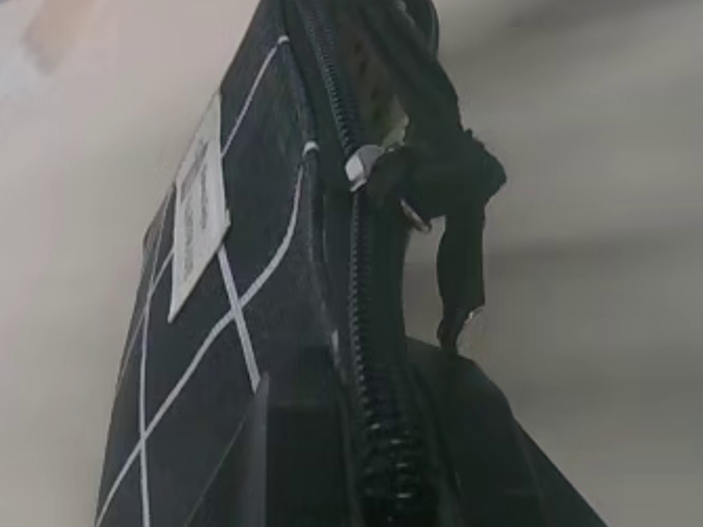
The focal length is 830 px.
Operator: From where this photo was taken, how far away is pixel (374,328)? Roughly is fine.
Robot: 8 centimeters.
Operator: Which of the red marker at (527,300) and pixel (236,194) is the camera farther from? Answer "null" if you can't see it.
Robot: null
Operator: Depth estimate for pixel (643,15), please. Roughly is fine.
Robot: 28 centimeters.
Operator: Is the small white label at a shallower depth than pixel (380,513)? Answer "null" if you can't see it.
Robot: No.
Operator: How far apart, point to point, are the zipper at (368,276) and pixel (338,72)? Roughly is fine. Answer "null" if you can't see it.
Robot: 4 centimeters.
